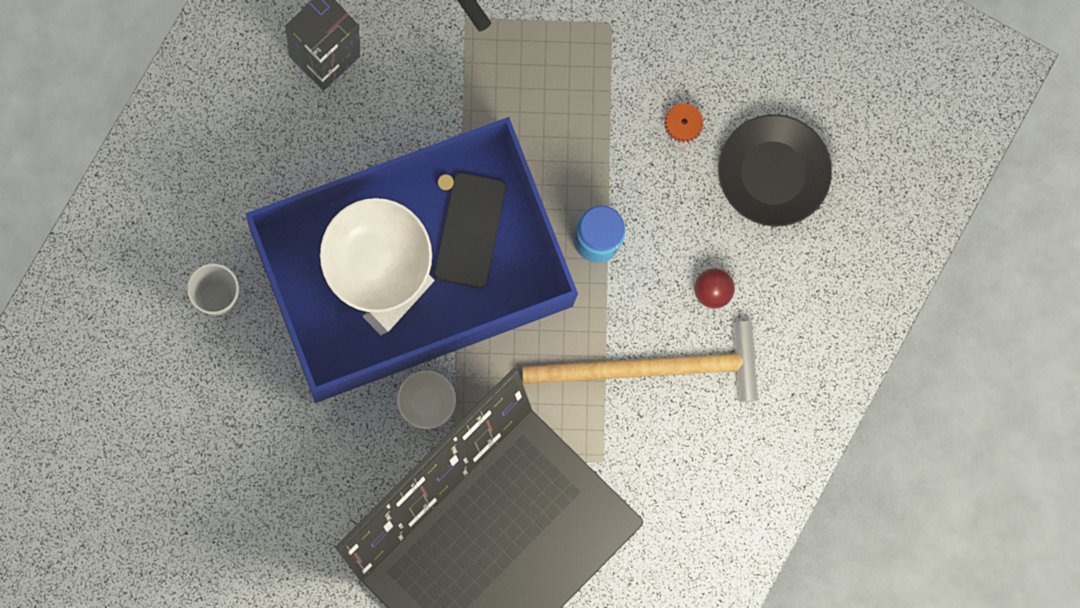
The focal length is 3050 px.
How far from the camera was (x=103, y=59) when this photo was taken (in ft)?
16.838

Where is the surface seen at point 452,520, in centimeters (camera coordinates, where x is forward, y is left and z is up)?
(415.3, 11.9, -29.5)

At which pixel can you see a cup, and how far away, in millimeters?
(213, 289), 4193 millimeters

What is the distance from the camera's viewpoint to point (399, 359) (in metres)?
4.073

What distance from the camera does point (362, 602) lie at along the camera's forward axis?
13.594 feet

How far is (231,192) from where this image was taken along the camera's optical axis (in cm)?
421.8

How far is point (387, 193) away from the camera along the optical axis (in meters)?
4.225

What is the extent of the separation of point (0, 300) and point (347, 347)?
1080 millimetres

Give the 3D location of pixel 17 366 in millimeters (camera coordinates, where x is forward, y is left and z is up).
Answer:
(4168, 715, -85)

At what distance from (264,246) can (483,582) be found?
1.814ft

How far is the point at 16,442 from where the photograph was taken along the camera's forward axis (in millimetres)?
4152

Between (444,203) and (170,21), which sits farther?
(170,21)

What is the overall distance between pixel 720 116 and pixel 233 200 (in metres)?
0.691

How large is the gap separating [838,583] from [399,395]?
1.188m

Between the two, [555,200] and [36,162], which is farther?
[36,162]

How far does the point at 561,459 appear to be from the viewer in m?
4.173

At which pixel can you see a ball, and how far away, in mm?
(714,288), 4175 mm

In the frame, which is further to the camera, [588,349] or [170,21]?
[170,21]

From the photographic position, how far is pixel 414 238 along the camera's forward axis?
4116 mm
